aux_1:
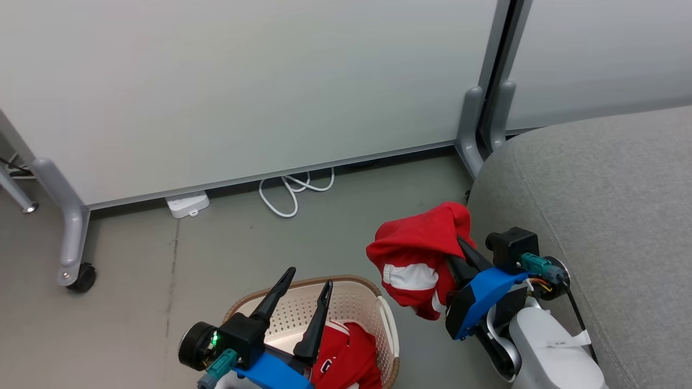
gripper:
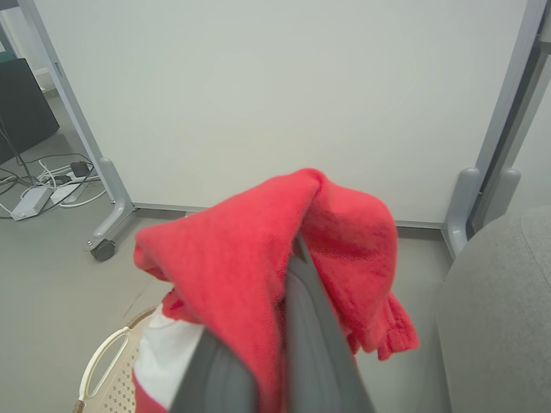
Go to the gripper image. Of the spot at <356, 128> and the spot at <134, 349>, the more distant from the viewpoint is the spot at <356, 128>.
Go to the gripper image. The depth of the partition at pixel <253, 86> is 59.3 centimeters.
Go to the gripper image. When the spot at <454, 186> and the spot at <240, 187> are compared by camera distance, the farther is the spot at <240, 187>.
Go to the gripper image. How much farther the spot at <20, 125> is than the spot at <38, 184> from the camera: 38.6 centimeters.
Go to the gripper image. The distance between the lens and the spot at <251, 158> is 70.4 centimeters.
